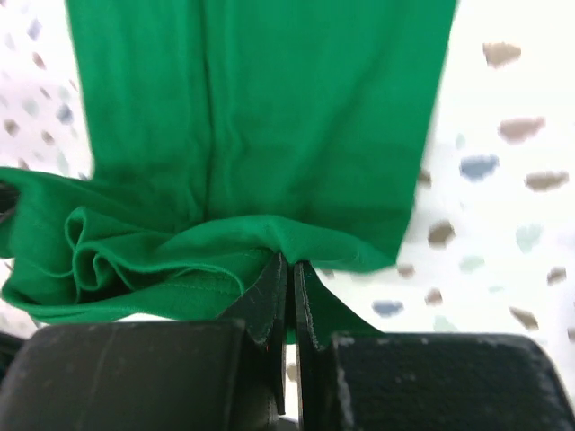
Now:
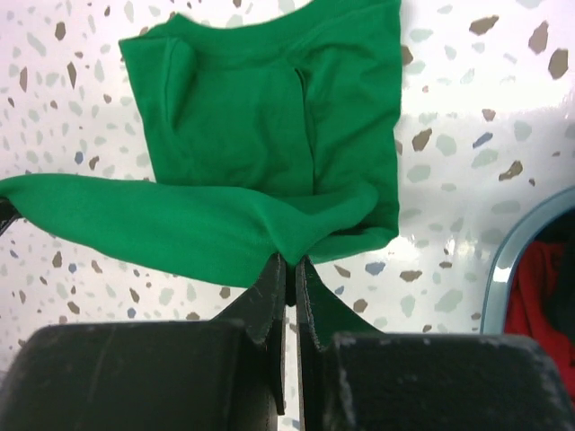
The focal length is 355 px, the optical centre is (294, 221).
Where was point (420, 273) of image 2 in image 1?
[566, 177]
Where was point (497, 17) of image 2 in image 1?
out of view
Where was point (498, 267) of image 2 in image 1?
out of view
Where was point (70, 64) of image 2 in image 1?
out of view
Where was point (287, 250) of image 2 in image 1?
moved
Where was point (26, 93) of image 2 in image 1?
out of view
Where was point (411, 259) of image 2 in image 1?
[554, 150]
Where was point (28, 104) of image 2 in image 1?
out of view
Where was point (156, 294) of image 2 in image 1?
hidden
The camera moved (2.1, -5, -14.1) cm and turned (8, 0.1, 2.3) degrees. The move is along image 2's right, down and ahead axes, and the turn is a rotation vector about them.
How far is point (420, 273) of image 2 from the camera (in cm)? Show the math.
In image 1: (566, 177)
Lens distortion: small
With the camera's turn undone = (566, 177) rotated by (-8, -0.1, -2.3) degrees = (561, 216)
Shift in x = 561 - 420 = 141 px
Pixels from centre = 561 - 294 = 267 px
Depth = (focal length * move right - pixels from centre * move ahead) / shift = (355 * 2.1 - 267 * (-14.1)) / 141 = (745.5 - (-3764.7)) / 141 = 4510.2 / 141 = 32.0 cm
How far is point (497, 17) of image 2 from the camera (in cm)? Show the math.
In image 1: out of view, so can't triangulate
Estimated depth ≈ 25.8 cm
